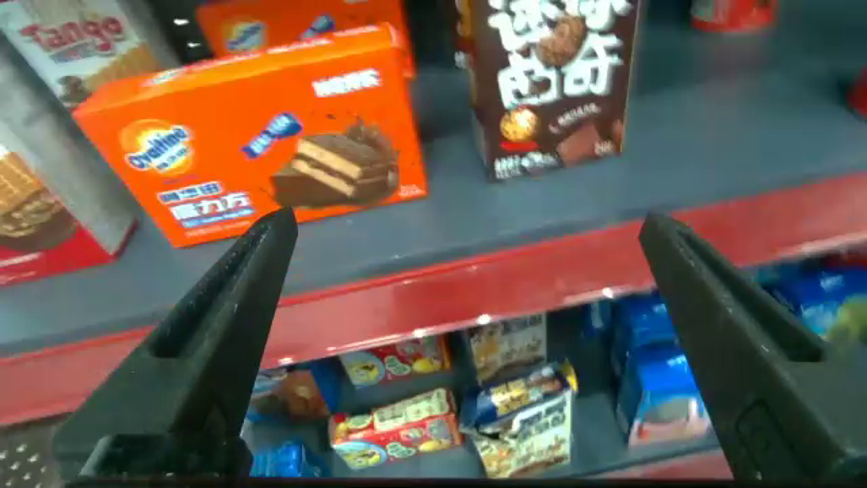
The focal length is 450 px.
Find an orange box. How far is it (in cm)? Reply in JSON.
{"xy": [239, 136], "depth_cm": 24.6}
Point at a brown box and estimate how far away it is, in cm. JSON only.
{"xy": [552, 46], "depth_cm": 24.2}
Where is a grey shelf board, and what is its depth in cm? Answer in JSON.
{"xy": [745, 129], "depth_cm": 30.1}
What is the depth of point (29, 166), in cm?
24.5
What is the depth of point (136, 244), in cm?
30.3
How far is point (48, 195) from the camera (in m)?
0.257
